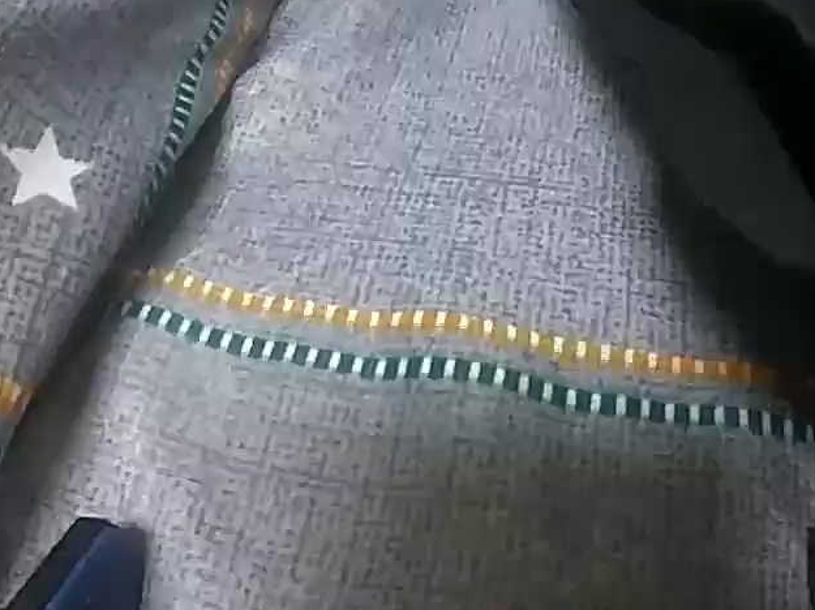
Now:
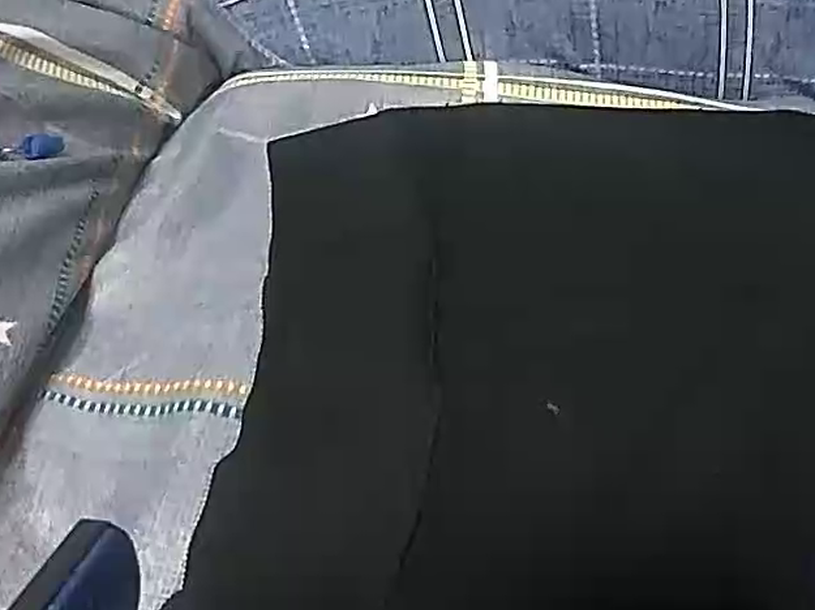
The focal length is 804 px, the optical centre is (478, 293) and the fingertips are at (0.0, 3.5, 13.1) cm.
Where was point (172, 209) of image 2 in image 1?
[371, 7]
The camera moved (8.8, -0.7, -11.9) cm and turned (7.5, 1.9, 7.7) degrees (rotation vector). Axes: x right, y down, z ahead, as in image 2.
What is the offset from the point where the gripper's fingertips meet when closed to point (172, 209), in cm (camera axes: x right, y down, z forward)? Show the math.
Same point in image 1: (371, 7)
Lens distortion: too large to triangulate
Depth ≈ 31.9 cm
Right of the camera ≈ -12.8 cm
Down from the camera ≈ -3.5 cm
Offset = (right, down, depth) − fingertips = (-12.8, -3.5, 31.9) − (0.0, 3.5, 13.1) = (-12.8, -7.0, 18.8) cm
If I closed now, would that point be between the fingertips? no
